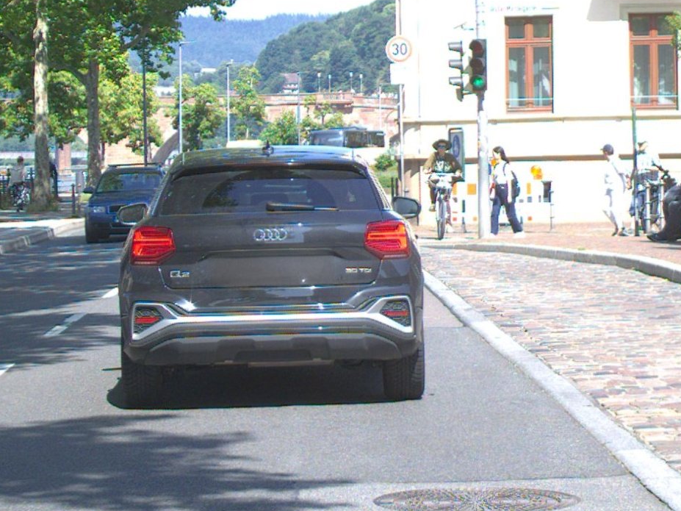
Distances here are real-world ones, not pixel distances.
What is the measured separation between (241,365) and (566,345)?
4.89m

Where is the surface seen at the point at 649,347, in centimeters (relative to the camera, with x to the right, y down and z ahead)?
(218, 64, 1785)

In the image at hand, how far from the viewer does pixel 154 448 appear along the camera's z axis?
12840 mm

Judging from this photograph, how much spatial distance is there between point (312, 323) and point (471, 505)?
334 cm

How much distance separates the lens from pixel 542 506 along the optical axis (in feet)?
34.7

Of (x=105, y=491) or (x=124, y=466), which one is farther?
(x=124, y=466)

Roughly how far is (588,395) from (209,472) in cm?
332

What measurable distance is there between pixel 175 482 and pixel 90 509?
0.87m

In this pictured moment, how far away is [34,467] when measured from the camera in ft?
40.0

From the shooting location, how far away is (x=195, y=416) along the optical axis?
14249mm

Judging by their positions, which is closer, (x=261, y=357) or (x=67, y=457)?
(x=67, y=457)

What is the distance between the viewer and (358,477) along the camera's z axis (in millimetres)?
11372

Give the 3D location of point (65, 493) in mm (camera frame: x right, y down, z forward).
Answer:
(-1215, 1042, 11122)

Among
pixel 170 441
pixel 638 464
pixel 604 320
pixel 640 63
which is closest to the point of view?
pixel 638 464

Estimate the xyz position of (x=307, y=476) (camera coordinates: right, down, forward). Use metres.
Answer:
(-0.15, 0.99, 11.37)

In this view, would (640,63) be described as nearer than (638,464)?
No

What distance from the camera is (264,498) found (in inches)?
423

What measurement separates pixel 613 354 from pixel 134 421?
4303 millimetres

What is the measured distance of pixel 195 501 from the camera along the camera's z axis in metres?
10.7

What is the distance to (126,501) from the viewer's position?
35.5ft

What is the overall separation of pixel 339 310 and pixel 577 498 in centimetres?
329

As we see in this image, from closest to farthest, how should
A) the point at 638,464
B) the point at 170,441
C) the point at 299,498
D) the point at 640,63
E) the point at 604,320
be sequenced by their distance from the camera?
1. the point at 299,498
2. the point at 638,464
3. the point at 170,441
4. the point at 604,320
5. the point at 640,63

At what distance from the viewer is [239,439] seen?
42.9ft
